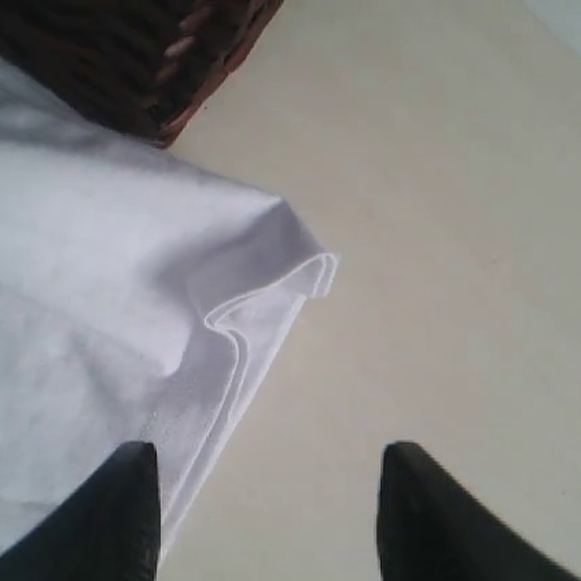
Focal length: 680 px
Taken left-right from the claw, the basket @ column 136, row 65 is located 39 mm left.
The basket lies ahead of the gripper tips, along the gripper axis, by 124 mm.
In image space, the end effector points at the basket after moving up.
